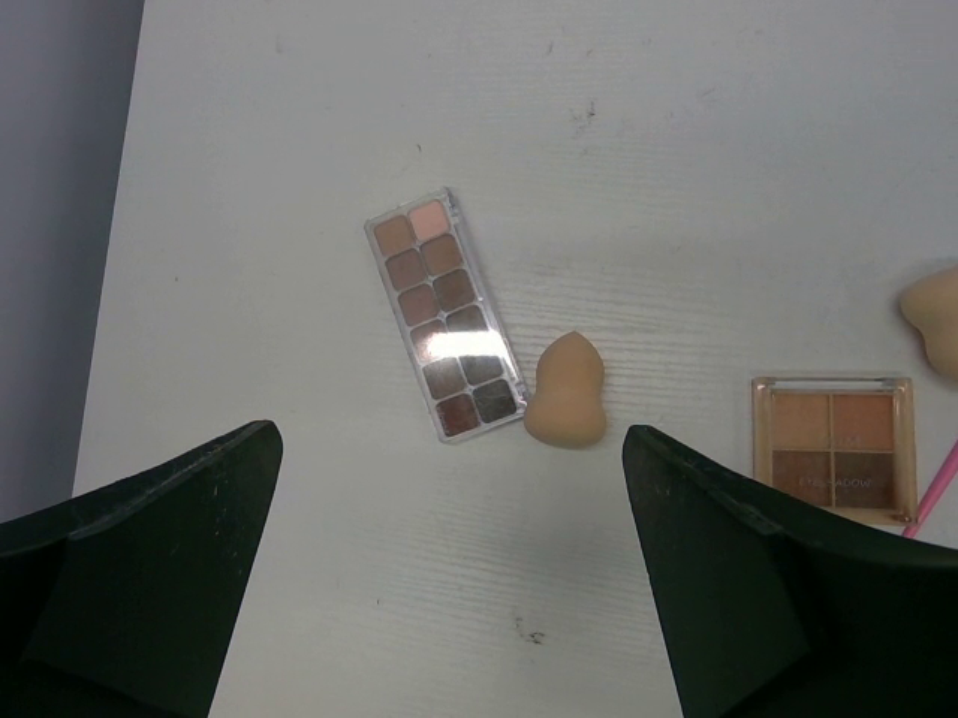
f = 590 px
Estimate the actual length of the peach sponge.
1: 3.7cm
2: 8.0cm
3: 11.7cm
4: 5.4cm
4
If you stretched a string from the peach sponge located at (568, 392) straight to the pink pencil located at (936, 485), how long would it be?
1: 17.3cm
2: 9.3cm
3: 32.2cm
1
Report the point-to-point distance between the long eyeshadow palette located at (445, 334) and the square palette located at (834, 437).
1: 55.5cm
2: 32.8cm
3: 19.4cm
3
